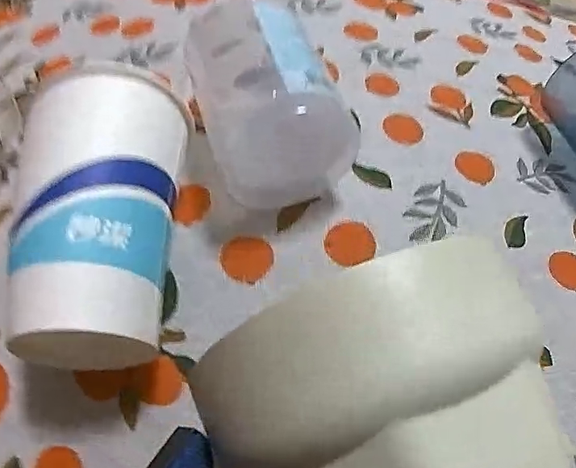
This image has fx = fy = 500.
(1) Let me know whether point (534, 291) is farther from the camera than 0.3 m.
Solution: Nope.
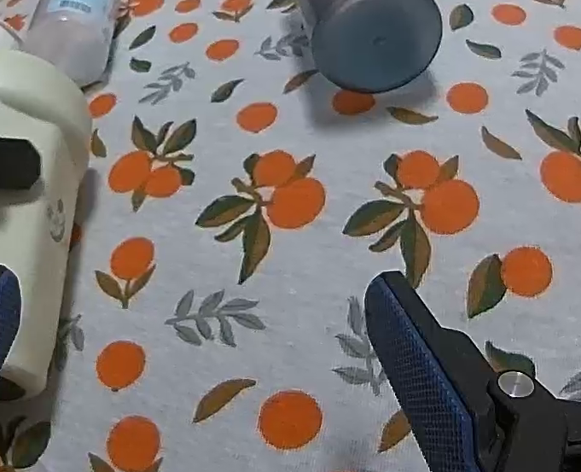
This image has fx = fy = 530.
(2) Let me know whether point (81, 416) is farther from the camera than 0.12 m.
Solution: Yep.
